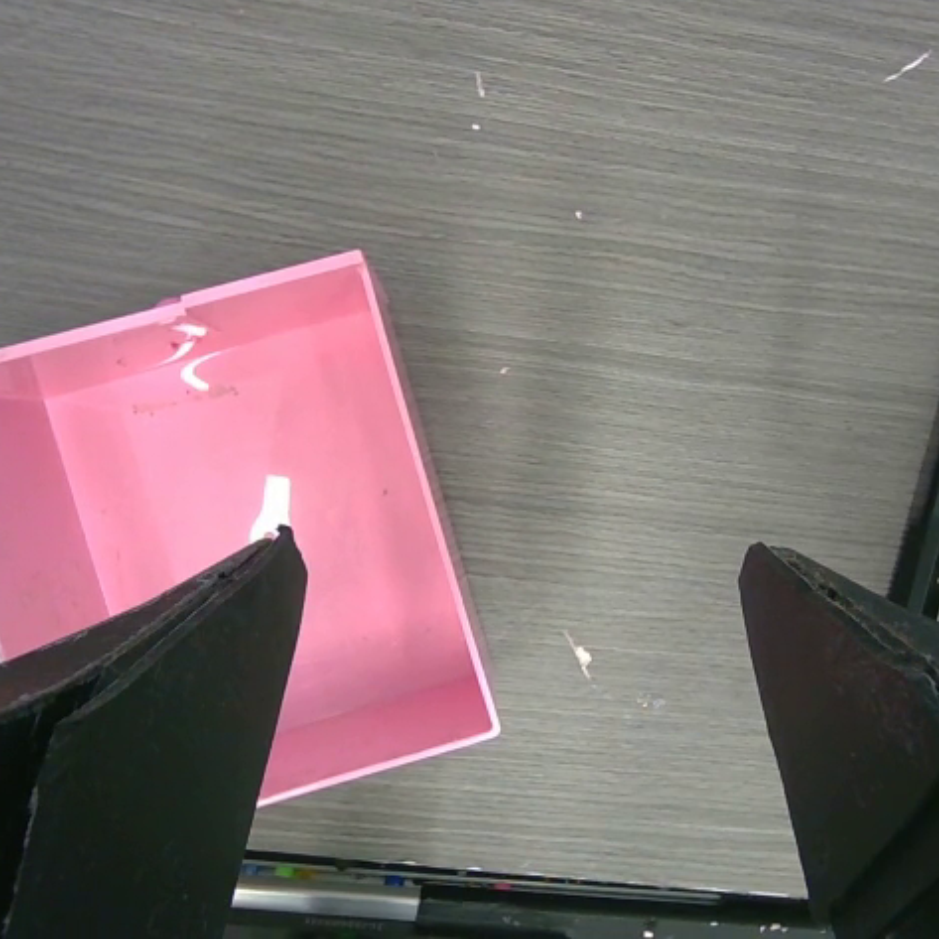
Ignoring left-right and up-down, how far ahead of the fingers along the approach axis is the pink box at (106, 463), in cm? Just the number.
12.3
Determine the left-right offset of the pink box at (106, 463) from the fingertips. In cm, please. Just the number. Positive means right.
-17.4
